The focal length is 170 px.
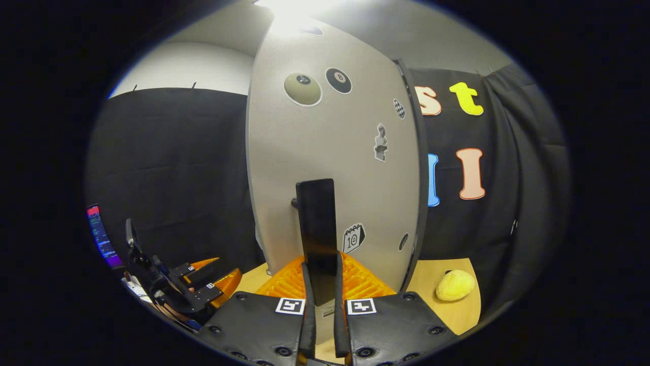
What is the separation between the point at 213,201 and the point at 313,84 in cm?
59.1

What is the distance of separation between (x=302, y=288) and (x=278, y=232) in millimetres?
55

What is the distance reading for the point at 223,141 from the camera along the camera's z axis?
509 millimetres

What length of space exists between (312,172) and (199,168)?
516 millimetres

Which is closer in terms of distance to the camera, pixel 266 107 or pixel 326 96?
pixel 266 107

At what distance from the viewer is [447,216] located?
642 millimetres

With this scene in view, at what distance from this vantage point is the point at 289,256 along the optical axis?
128 millimetres

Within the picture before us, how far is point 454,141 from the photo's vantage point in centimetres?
60.7

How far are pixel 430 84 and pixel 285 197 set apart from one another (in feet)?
3.63

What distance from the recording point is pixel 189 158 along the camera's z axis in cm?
39.8

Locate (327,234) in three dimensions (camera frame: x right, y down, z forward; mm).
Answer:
(1, 41, 119)

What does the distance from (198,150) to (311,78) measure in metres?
0.50

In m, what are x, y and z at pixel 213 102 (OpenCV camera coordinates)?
(-0.426, -0.362, 0.419)

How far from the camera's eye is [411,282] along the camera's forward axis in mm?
509

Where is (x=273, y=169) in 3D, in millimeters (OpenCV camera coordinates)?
(-41, -16, 120)

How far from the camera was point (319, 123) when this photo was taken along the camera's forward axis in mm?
146

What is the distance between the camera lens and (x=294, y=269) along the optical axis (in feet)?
0.36

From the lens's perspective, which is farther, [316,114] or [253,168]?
[316,114]

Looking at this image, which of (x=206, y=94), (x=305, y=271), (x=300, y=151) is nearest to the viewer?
(x=305, y=271)

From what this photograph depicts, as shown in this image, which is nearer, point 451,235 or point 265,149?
point 265,149

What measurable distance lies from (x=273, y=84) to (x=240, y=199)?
1.896 ft

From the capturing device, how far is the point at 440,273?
20.20 inches

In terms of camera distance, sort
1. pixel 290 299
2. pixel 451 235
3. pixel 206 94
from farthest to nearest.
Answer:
pixel 451 235 > pixel 206 94 > pixel 290 299
